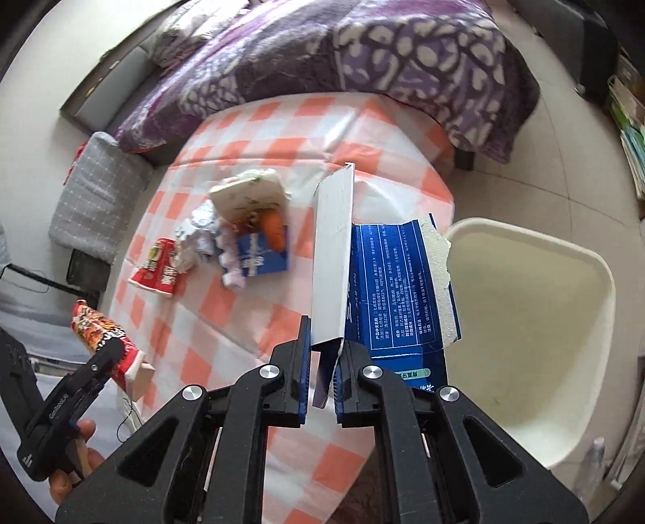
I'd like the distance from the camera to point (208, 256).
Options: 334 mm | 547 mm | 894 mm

334 mm

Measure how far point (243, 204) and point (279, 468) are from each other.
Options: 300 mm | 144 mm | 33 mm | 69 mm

300 mm

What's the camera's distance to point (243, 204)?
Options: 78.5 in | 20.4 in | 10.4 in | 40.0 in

10.4 in

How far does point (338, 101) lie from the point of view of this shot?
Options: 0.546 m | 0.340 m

0.340 m

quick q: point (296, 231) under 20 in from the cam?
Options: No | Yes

Yes

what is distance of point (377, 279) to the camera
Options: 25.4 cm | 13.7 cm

13.7 cm

